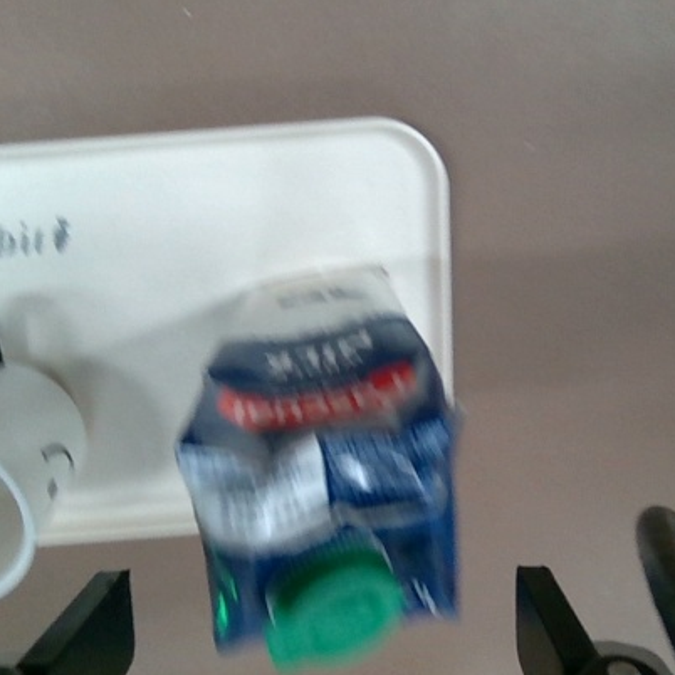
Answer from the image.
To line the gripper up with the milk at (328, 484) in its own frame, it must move 27 millimetres up.
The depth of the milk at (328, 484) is 153 millimetres.
